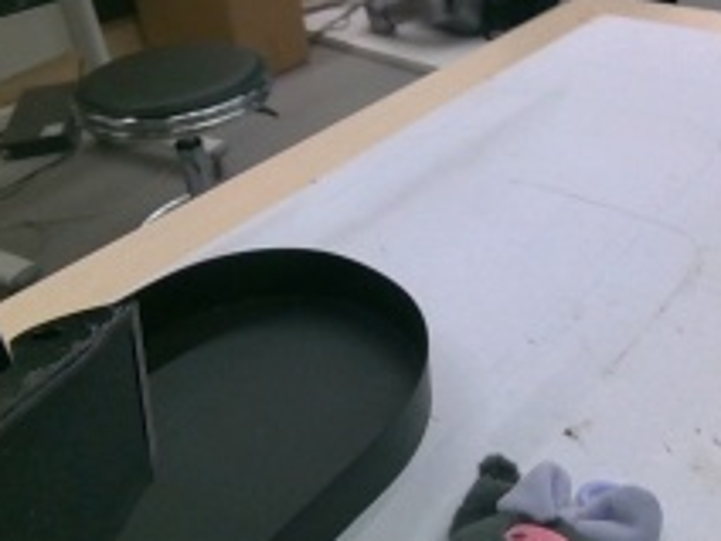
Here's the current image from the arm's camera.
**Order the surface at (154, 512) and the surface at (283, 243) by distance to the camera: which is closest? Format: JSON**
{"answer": "surface at (154, 512)"}

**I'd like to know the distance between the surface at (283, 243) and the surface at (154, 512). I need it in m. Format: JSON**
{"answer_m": 0.189}

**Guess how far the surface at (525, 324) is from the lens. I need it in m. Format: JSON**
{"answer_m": 0.354}

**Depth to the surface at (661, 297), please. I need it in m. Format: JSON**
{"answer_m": 0.360}

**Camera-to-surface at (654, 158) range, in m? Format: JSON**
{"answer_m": 0.477}

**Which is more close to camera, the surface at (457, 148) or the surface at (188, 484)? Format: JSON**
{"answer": "surface at (188, 484)"}

